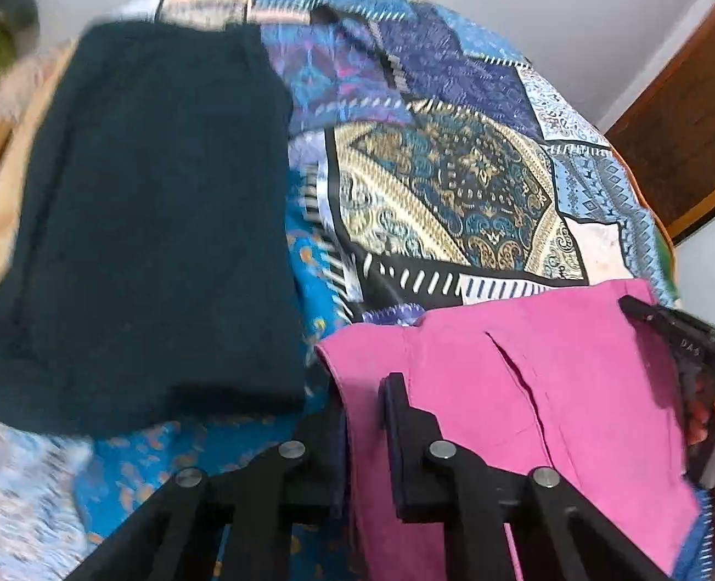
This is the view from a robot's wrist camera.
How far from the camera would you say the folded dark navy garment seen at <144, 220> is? 158 millimetres
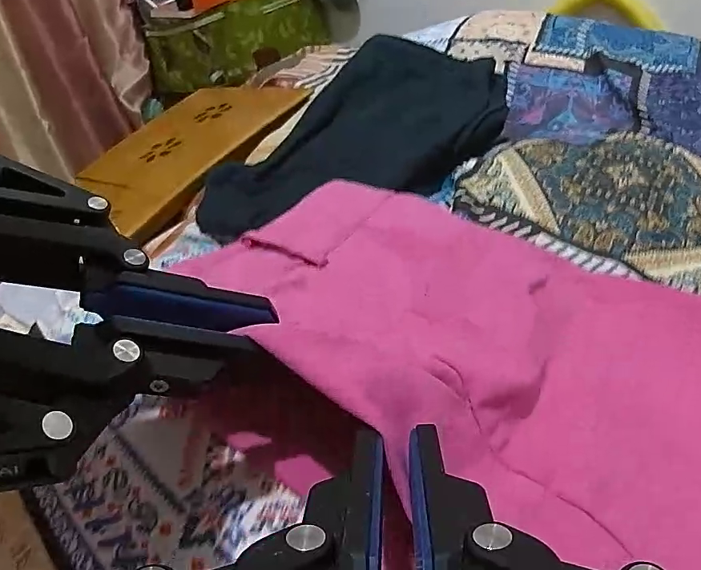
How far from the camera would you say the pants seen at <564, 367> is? 199 millimetres
